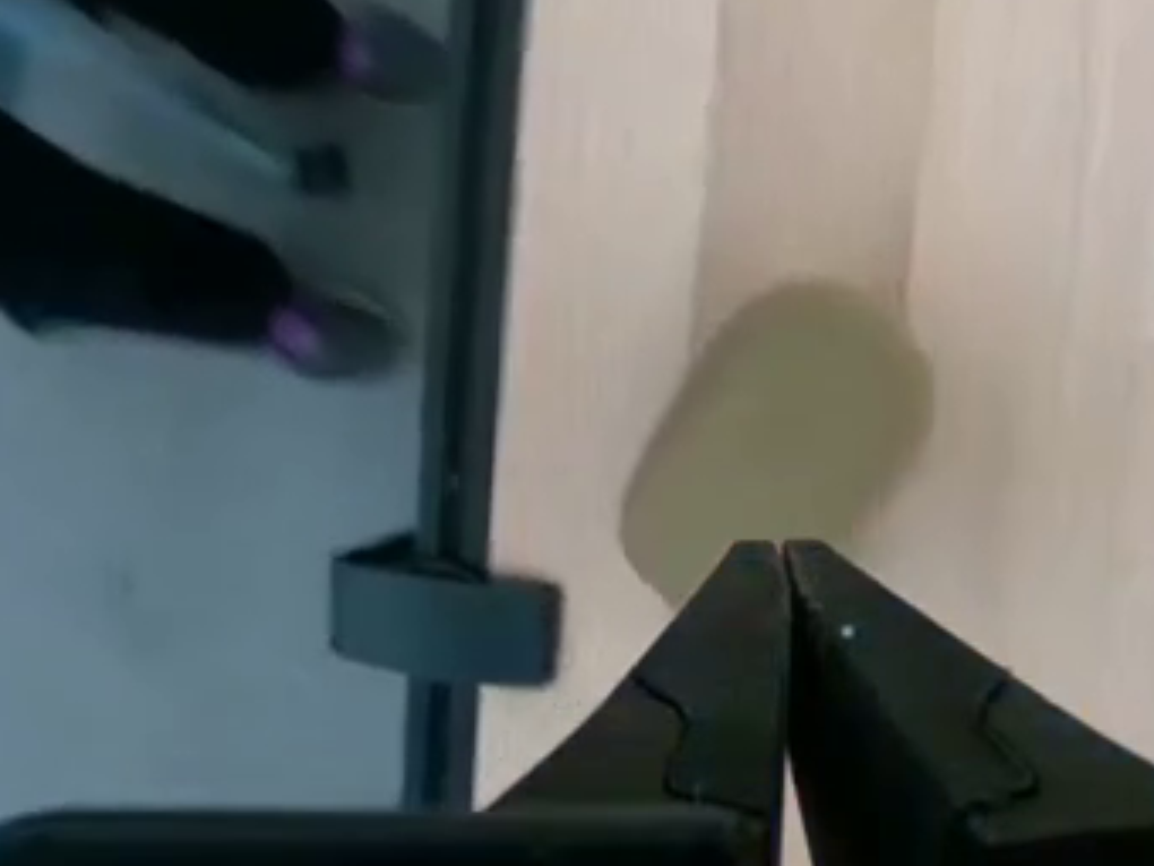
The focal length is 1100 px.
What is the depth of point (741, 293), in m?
0.246
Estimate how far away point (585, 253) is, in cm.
25.6
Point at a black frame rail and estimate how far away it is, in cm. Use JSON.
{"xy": [466, 290], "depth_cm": 26.5}
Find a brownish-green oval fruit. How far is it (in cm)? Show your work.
Location: (785, 426)
Opposite edges: (664, 597), (880, 309)
Size in the image = sqrt((880 - 664)^2 + (597 - 309)^2) = 360 px
Real size ≈ 7.1 cm
Distance = focal length * real size / size in the image = 1100 * 7.1 / 360 = 21.7 cm
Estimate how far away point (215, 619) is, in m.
1.027
